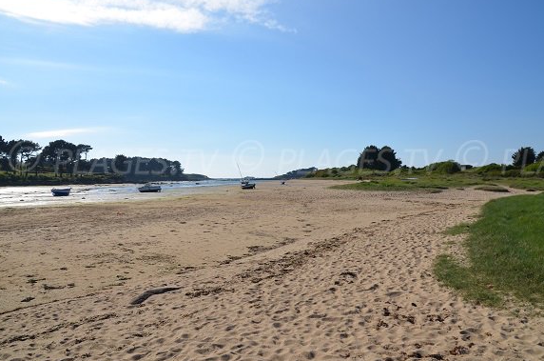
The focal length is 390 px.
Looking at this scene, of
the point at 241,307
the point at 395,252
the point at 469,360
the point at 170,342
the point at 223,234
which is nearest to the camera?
the point at 469,360

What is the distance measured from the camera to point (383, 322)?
710 cm

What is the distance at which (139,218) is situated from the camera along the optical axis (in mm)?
25871

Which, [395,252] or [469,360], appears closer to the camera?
[469,360]

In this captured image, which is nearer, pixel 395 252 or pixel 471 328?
pixel 471 328

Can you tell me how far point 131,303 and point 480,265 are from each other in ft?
29.8

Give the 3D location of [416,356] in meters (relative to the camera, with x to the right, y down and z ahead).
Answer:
(2.10, 2.56, 5.67)

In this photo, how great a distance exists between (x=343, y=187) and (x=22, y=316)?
5811cm

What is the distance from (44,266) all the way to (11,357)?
7242 millimetres

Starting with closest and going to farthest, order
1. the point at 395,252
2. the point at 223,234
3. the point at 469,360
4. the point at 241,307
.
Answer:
1. the point at 469,360
2. the point at 241,307
3. the point at 395,252
4. the point at 223,234

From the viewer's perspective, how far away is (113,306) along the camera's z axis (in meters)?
8.88

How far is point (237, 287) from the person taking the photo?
33.1 ft

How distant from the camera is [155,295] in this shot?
9556mm

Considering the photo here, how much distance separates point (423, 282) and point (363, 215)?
17.9 meters

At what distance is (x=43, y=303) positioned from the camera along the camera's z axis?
9277 millimetres

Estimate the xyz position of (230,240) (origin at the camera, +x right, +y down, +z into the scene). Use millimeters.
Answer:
(-1884, 2737, 17805)

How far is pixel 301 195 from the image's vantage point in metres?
49.6

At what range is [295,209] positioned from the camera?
32.2 metres

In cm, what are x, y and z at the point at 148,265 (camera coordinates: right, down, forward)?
(-412, 284, 1312)

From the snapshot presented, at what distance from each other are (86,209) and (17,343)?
29.1m

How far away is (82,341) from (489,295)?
7.98 meters

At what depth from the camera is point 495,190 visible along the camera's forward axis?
49513 mm

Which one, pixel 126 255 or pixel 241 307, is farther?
pixel 126 255
